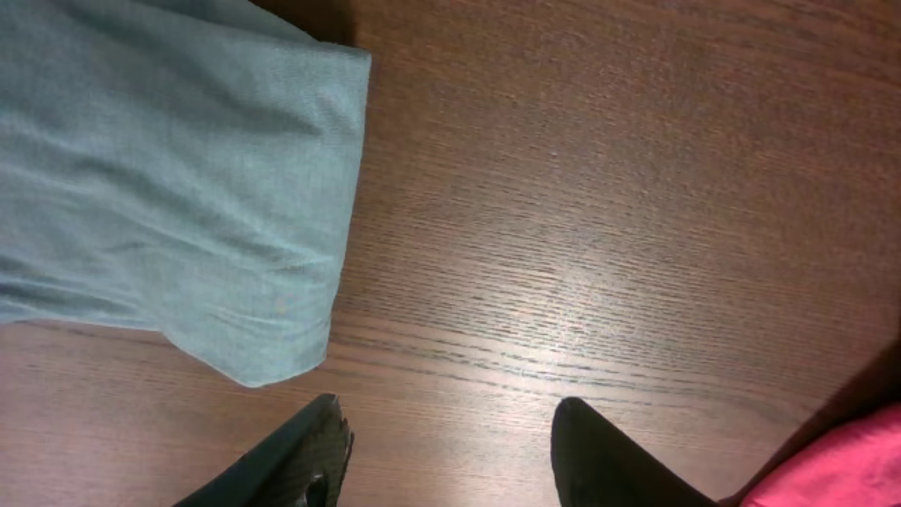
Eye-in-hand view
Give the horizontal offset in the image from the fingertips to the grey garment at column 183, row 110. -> My estimate is 8.6 cm to the left.
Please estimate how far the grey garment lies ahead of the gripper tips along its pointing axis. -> Estimated 8.0 cm.
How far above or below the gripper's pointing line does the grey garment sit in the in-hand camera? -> Looks like 5.2 cm up.
